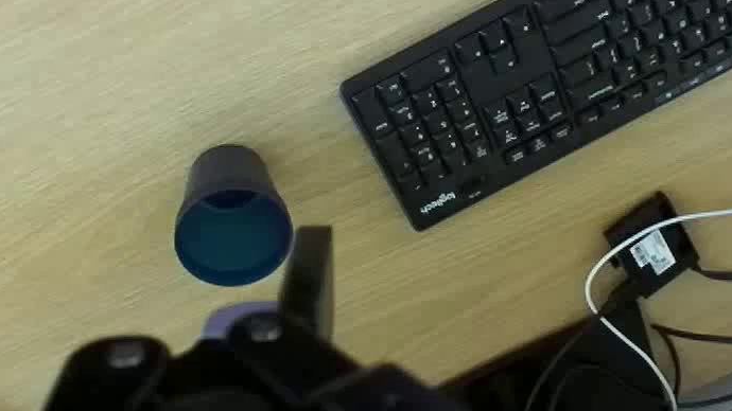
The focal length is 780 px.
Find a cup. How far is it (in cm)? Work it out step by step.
Location: (233, 216)
Edges: (233, 144), (233, 286)
Size in the image = 286 - 144 = 142 px
Physical size ≈ 10.0 cm
Distance from the camera = focal length · physical size / size in the image = 780 · 10.0 / 142 = 54.9 cm
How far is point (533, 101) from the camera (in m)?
0.587
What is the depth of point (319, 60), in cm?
54.8
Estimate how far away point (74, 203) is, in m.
0.554
